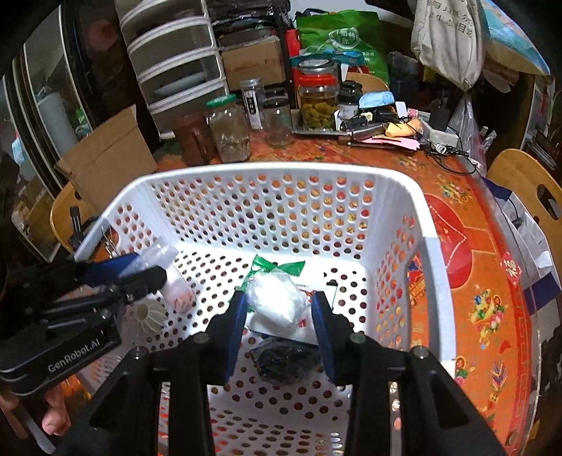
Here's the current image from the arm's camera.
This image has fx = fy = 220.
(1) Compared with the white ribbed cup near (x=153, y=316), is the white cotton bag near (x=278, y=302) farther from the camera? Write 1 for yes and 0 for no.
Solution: 0
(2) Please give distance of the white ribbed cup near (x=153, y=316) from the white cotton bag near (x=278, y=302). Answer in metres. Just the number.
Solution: 0.174
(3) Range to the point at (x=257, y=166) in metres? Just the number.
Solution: 0.180
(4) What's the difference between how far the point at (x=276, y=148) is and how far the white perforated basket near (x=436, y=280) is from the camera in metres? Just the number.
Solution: 0.369
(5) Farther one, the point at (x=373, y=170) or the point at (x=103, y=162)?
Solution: point at (x=103, y=162)
